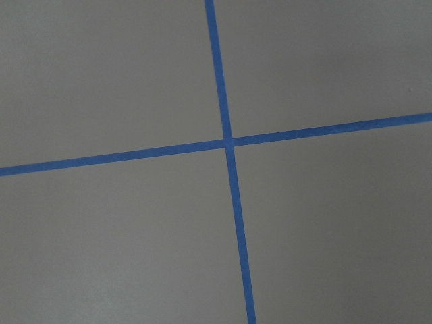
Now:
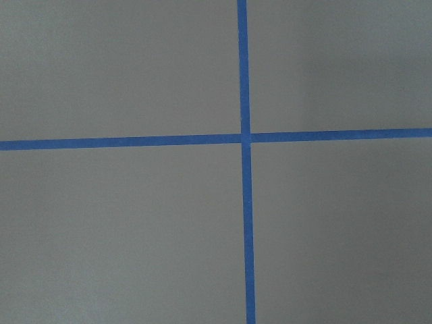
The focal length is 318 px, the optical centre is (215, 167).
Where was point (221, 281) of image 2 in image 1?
[218, 275]
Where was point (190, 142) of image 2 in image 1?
[177, 151]
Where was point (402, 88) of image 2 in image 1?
[375, 80]
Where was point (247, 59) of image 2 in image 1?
[222, 67]
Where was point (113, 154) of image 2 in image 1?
[109, 169]
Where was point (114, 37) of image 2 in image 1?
[96, 61]
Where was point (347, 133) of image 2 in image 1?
[324, 128]
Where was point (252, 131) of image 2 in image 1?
[233, 136]
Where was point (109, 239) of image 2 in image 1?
[114, 246]
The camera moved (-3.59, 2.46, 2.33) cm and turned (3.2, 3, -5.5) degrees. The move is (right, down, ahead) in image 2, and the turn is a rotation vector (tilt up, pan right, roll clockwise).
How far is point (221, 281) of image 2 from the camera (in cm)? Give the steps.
In image 1: (218, 275)
Lens distortion: small
Corrected for the turn = (218, 275) rotated by (-3.2, -3, 5.5) degrees = (190, 294)
Disparity in x = 190 - 221 = -31 px
Pixels from centre = 190 - 215 = -25 px
Depth = (focal length * move right - pixels from centre * move ahead) / disparity = (318 * (-3.59) - (-25) * 2.33) / (-31) = (-1141.62 - (-58.25)) / (-31) = -1083.37 / (-31) = 34.9 cm
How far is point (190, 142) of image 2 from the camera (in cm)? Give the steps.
In image 1: (177, 151)
Lens distortion: small
Corrected for the turn = (177, 151) rotated by (-3.2, -3, 5.5) degrees = (161, 164)
Disparity in x = 161 - 190 = -29 px
Pixels from centre = 161 - 215 = -54 px
Depth = (focal length * move right - pixels from centre * move ahead) / disparity = (318 * (-3.59) - (-54) * 2.33) / (-29) = (-1141.62 - (-125.82)) / (-29) = -1015.8 / (-29) = 35.0 cm
